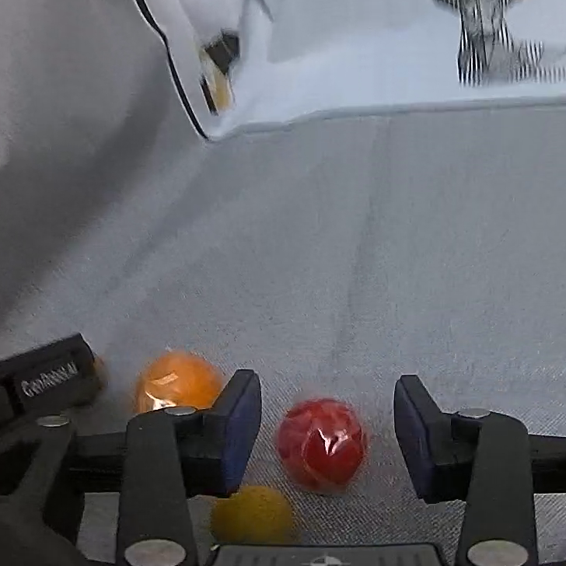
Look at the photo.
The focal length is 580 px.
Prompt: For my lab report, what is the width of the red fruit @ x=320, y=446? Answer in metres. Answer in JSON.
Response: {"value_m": 0.031}

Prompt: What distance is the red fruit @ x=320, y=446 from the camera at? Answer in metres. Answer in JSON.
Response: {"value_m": 0.181}

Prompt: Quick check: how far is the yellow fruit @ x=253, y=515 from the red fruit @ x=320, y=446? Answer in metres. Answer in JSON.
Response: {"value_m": 0.031}

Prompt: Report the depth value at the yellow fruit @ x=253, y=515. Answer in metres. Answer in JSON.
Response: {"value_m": 0.171}

